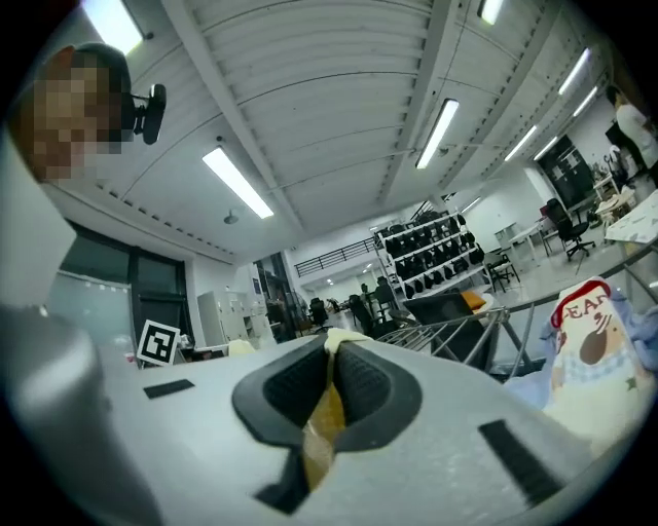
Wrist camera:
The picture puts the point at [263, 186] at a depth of 2.0 meters.
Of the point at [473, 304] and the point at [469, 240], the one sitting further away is the point at [469, 240].
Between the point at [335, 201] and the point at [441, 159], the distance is 2.5 meters.
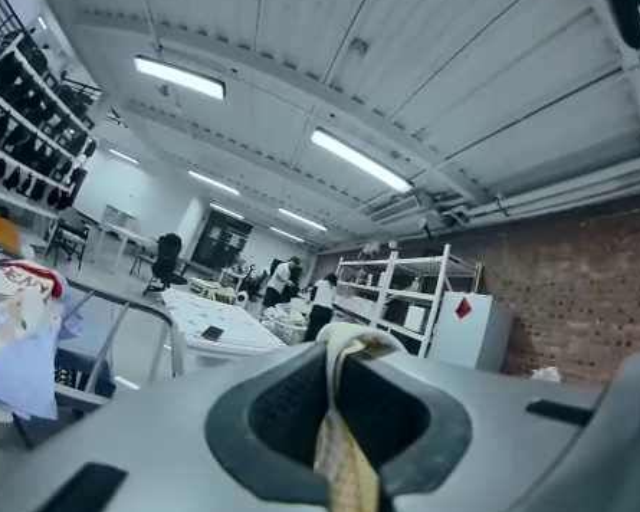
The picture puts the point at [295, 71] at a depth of 1.6 meters.
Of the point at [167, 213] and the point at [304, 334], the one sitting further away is the point at [167, 213].
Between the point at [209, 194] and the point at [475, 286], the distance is 5.5 meters.
